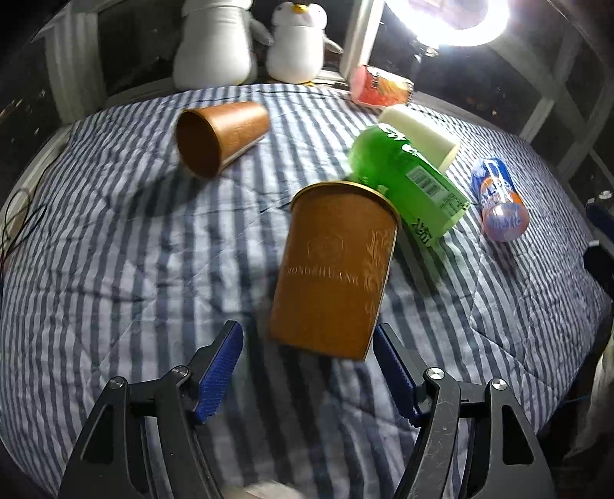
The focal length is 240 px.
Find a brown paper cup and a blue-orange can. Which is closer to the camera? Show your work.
Brown paper cup: at (334, 269), depth ≈ 11.0 cm
Blue-orange can: at (499, 200), depth ≈ 20.5 cm
Depths: 11.0 < 20.5
Closer: brown paper cup
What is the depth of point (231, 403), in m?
0.120
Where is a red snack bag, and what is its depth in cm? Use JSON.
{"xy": [380, 86], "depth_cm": 31.2}
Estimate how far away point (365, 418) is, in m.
0.125
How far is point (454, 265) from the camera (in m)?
0.202
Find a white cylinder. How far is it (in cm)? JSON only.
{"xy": [420, 136], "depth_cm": 22.0}
